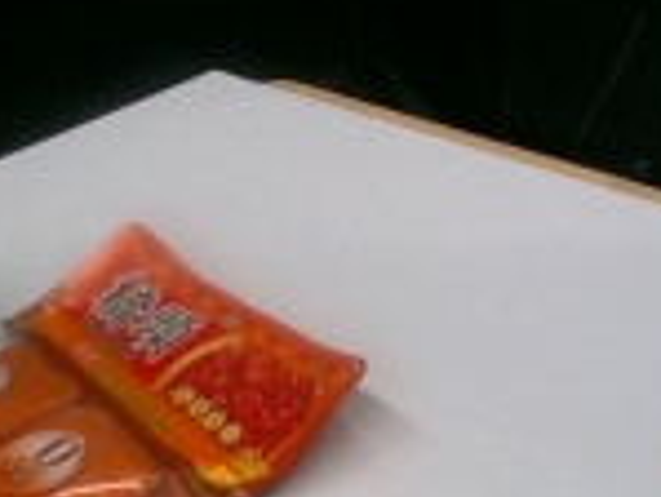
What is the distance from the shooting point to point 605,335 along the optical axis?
0.43 m

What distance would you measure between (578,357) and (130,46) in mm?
1195

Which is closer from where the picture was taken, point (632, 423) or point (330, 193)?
point (632, 423)

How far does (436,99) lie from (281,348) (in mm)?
1436

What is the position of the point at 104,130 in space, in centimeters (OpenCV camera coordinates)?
(-16.3, -8.4, 68.5)

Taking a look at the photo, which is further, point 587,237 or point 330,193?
point 330,193

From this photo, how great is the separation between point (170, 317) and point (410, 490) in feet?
0.43

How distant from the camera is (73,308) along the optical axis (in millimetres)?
438

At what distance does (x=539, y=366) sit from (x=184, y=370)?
0.496 ft

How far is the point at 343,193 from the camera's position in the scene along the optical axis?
572 mm

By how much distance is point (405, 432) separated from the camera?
38.6cm

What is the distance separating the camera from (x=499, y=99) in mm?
1705

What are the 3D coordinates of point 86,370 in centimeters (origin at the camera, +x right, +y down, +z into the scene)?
(-10.4, 5.2, 40.1)

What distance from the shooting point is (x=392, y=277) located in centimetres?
48.8

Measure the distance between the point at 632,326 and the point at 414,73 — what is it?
1.39m

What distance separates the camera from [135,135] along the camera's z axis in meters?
0.68

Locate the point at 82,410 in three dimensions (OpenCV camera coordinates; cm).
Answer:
(-10.4, 6.8, 39.1)

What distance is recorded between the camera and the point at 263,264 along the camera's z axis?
20.04 inches

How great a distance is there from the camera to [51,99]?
1.40m

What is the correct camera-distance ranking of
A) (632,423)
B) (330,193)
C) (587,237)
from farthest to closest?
(330,193), (587,237), (632,423)

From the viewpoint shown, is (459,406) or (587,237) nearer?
(459,406)

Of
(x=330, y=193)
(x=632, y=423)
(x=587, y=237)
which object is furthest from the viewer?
(x=330, y=193)

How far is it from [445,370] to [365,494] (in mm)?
81
